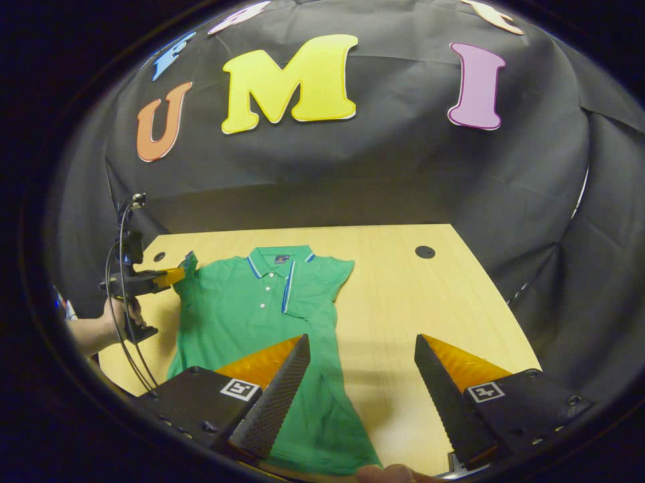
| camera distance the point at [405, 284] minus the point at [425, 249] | -9.5 centimetres |
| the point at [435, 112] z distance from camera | 35.1 centimetres |
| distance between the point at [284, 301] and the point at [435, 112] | 56.8 centimetres |
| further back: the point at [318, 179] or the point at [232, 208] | the point at [232, 208] |
